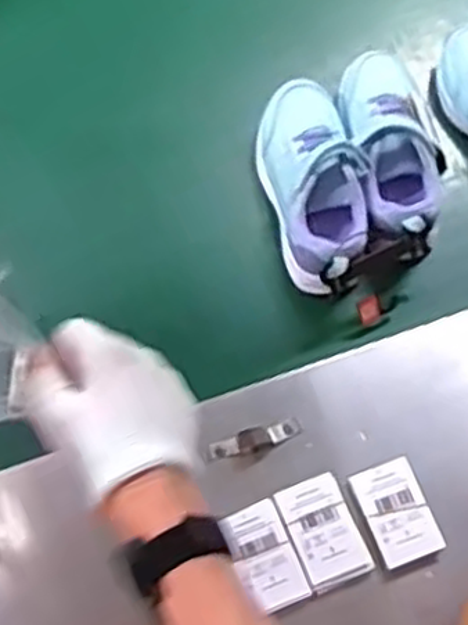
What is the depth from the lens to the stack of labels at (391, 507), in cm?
74.6
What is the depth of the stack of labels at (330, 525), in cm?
74.1
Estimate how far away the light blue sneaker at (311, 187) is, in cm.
81.3
